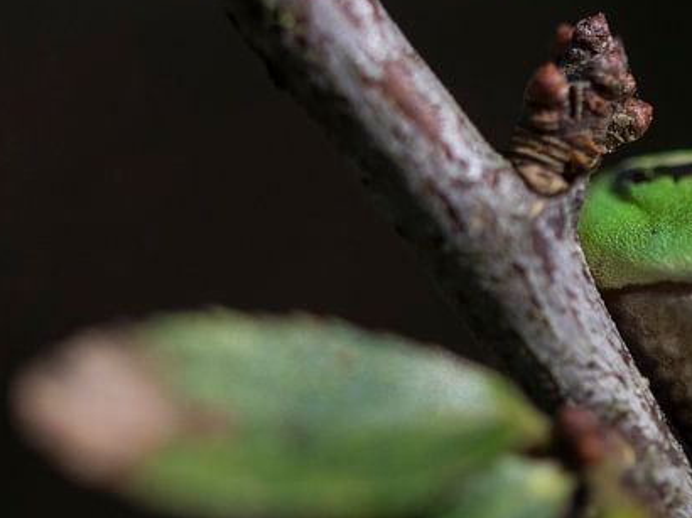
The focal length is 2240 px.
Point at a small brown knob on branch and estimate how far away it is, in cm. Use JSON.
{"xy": [576, 108], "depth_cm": 7.3}
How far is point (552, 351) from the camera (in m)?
0.073
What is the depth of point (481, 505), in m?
0.063
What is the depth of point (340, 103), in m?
0.069
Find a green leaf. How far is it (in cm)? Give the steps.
Pixel: (269, 417)
Opposite edges: (16, 402), (547, 432)
Size in the image = sqrt((547 - 16)**2 + (432 - 402)**2) = 532 px
Physical size ~ 1.4 cm
Depth = focal length * physical size / size in the image = 2240 * 1.4 / 532 = 5.9 cm
